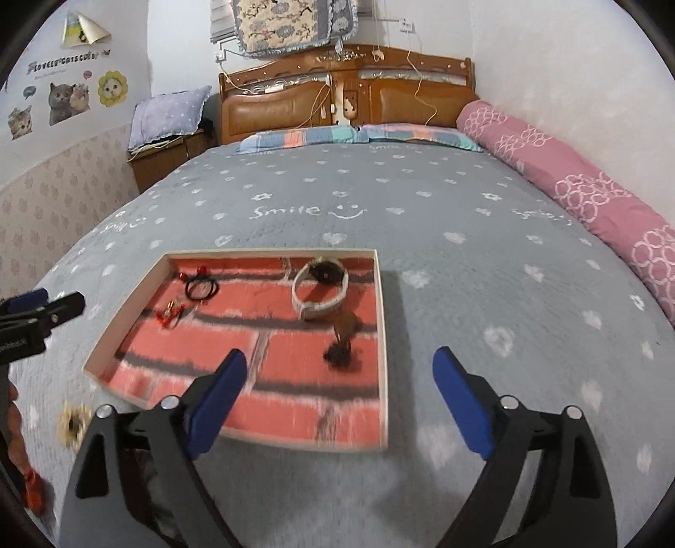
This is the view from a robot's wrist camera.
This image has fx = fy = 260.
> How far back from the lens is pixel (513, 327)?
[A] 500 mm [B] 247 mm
[B]
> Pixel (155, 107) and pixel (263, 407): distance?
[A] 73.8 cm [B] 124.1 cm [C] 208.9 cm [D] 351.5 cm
[C]
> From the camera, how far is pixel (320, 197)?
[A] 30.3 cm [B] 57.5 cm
[B]
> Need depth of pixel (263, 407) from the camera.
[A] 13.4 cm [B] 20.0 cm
[B]
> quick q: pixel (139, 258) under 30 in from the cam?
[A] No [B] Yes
[B]
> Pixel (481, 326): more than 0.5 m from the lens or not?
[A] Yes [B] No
[B]
